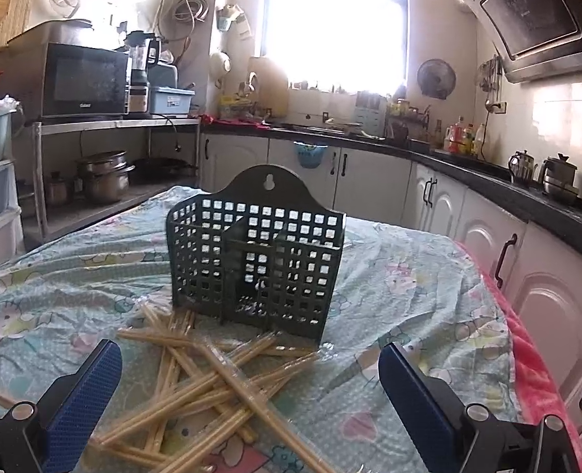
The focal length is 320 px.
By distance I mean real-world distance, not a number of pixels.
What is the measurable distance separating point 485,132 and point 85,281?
2025 mm

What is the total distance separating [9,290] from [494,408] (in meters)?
0.595

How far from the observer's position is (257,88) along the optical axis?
82.84 inches

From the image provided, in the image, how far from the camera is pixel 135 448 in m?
0.154

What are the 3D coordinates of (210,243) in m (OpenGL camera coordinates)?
(-0.078, -0.007, -0.301)

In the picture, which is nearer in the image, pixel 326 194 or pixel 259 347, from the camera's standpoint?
pixel 259 347

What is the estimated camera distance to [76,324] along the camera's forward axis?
0.894 feet

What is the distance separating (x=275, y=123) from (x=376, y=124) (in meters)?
0.715

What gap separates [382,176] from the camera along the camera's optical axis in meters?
1.706

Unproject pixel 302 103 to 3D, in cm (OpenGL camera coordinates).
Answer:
(10.4, 96.8, -217.9)

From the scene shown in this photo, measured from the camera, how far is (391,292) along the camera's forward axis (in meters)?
0.437

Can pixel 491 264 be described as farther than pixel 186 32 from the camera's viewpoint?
No

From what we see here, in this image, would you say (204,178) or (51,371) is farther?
(204,178)

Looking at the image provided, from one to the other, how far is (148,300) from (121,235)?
0.228m

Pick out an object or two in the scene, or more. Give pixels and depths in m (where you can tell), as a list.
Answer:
- upright green basket (256,263)
- cartoon-print tablecloth (387,331): 0.338 m

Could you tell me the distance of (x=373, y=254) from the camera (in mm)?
556

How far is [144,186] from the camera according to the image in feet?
4.788

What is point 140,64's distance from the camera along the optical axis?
45.75 inches
